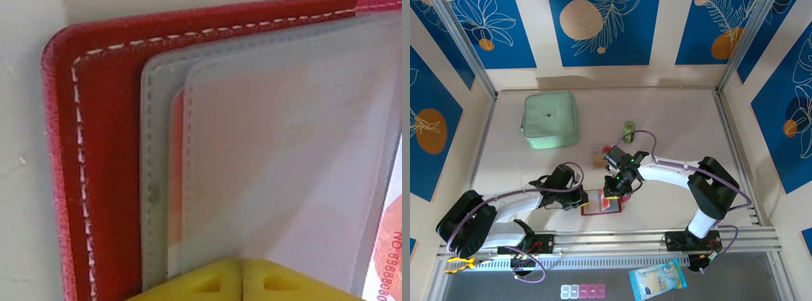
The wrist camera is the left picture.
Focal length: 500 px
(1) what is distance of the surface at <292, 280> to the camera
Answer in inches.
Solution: It's 3.2 inches away.
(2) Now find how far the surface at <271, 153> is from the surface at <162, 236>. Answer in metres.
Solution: roughly 0.025 metres
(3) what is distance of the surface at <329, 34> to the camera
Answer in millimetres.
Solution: 87 millimetres.
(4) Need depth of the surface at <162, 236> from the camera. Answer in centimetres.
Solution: I'd say 8.2 centimetres.
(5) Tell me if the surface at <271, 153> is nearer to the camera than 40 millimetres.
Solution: no
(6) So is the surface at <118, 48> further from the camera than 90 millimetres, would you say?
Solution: no
